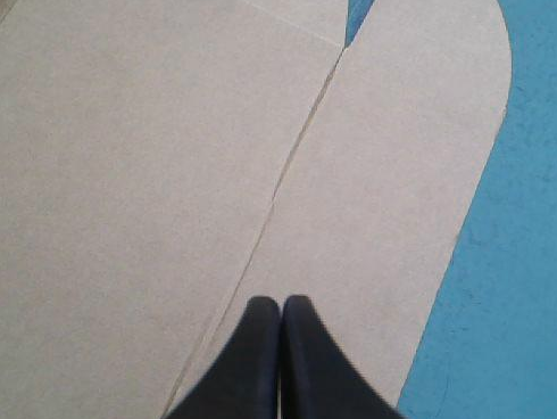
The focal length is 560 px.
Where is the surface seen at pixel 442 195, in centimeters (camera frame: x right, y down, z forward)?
(9.2, -0.8, 31.6)

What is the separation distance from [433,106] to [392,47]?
1.75 inches

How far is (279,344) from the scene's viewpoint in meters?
0.100

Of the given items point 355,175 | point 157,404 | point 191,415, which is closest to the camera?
point 191,415

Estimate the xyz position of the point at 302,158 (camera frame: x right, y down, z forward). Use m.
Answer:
(0.014, -0.029, 0.315)

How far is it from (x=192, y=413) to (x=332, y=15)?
307 mm

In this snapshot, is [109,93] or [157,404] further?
[109,93]

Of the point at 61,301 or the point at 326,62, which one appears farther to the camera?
the point at 326,62

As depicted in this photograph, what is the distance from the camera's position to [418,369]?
0.290 m

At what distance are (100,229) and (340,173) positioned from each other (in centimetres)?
13.3

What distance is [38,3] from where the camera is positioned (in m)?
0.328

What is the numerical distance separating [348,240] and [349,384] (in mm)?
221

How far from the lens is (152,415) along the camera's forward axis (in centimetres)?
27.4

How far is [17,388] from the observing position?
0.272 meters

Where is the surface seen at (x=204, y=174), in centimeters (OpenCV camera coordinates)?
(-4.1, -1.9, 30.8)

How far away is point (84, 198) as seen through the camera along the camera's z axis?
11.76 inches

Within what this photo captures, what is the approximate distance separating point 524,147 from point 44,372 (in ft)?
0.933

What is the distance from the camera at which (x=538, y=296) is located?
0.305 metres

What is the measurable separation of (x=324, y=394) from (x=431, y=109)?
0.274 metres

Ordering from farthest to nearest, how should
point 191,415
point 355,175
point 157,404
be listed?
point 355,175 → point 157,404 → point 191,415

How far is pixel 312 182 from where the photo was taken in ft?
1.022

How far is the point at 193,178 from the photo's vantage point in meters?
0.307

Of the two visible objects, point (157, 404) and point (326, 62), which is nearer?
point (157, 404)
